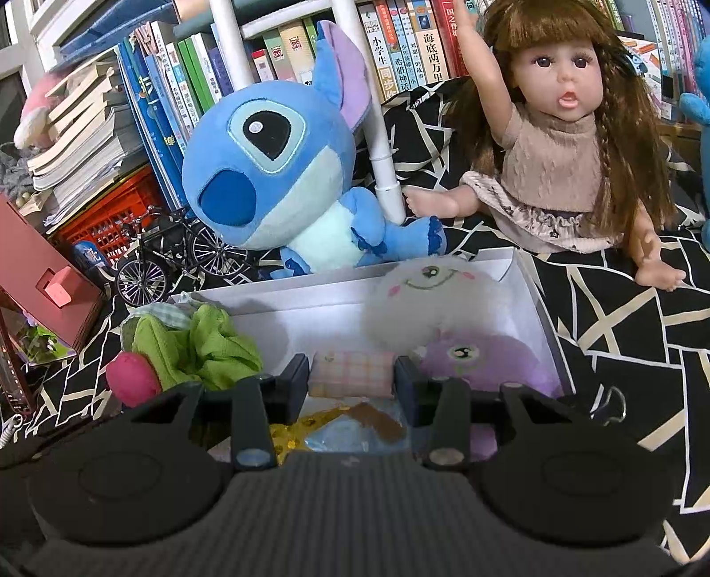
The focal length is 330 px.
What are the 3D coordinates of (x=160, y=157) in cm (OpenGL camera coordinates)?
(-21.5, 14.4, -31.1)

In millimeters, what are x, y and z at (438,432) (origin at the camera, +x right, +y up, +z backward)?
(21, -35, -71)

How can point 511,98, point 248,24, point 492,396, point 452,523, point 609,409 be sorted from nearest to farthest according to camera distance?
point 452,523, point 492,396, point 609,409, point 511,98, point 248,24

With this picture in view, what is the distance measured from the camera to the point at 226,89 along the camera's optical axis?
289mm

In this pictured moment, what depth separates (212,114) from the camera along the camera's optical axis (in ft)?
0.66

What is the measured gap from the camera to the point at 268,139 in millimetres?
190

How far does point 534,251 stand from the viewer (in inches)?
9.74

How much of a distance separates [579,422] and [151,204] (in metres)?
0.40

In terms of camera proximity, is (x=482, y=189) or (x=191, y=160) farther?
(x=482, y=189)

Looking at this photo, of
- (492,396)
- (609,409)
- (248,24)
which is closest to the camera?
(492,396)

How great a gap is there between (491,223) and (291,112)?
203 millimetres

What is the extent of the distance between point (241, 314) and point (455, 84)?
0.905ft

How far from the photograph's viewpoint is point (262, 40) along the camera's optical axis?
264 mm

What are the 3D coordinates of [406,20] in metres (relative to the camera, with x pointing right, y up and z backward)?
(0.055, 0.259, -0.246)

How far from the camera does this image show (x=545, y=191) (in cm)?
22.3

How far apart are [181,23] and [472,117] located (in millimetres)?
313

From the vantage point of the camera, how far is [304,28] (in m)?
0.25

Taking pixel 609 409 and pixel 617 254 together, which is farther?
pixel 617 254

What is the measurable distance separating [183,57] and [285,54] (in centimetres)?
11.2

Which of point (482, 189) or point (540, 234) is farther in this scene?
point (482, 189)

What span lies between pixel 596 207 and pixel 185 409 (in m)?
0.29

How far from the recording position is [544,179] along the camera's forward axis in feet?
0.72

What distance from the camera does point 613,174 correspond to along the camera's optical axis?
0.18 meters
